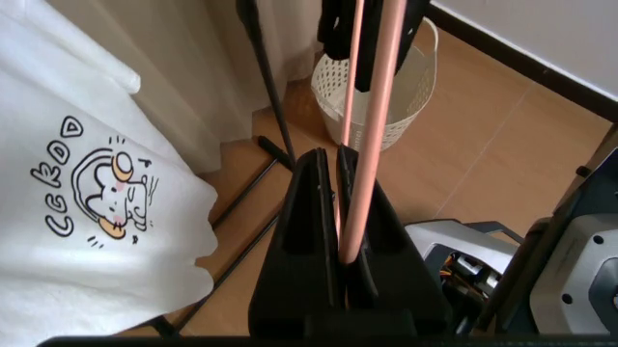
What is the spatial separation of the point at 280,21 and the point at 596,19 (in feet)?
3.43

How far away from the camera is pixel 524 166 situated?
1.18m

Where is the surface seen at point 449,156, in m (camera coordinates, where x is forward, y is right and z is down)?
(1.228, 0.556, -0.068)

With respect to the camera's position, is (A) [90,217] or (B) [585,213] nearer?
(B) [585,213]

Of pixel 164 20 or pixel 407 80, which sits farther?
pixel 407 80

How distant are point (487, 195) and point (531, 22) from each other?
67.4 centimetres

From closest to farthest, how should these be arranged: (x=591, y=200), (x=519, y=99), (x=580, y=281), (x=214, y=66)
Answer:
(x=580, y=281) → (x=591, y=200) → (x=214, y=66) → (x=519, y=99)

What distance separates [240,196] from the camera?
4.086ft

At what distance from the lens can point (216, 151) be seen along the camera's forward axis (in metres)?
1.21

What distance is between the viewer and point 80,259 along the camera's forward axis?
1.346ft

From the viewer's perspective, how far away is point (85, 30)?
1.863 ft

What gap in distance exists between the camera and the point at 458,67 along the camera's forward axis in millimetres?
1369

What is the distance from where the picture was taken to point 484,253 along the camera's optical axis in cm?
98.0

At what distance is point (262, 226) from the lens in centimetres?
120.6

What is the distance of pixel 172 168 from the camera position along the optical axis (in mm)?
715

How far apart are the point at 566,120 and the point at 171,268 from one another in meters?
1.48

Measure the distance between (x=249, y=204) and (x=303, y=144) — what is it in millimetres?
332

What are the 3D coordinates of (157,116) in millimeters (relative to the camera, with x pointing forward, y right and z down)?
(791, -375, -146)

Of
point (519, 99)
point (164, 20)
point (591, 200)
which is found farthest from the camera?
point (519, 99)

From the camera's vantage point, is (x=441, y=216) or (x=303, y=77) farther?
(x=303, y=77)

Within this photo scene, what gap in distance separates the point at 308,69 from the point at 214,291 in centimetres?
97.9

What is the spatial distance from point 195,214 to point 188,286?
8.08 inches

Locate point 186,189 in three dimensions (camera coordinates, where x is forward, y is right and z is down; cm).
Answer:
(77.7, -29.6, 3.8)
